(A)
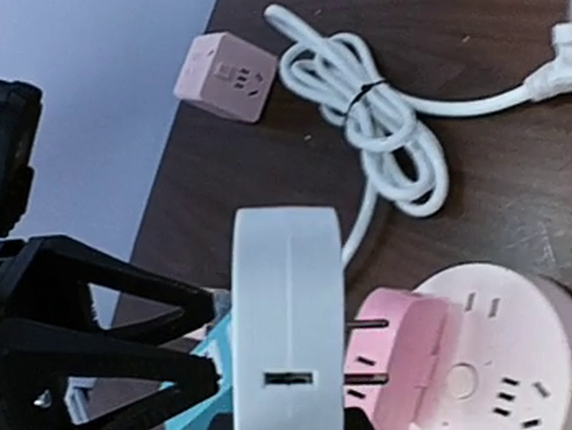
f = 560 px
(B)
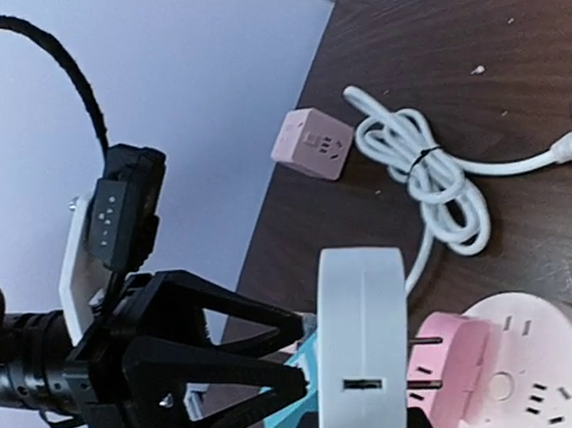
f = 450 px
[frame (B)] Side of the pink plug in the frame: right.
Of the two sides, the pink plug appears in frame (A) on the right.
